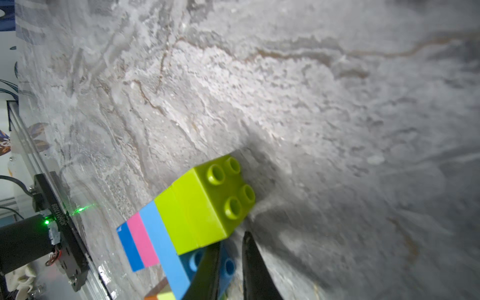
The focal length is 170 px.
Question: in the frame, does the blue brick seen at column 130, row 250 sit left or right of the lime green brick seen at column 214, row 195?
Answer: left

Question: The direction from the blue brick seen at column 130, row 250 to the lime green brick seen at column 214, row 195 in the image: down or up?
Answer: up

Question: From where the camera sits, is the lime green brick seen at column 214, row 195 farther or closer than the blue brick seen at column 130, row 250?
Answer: closer

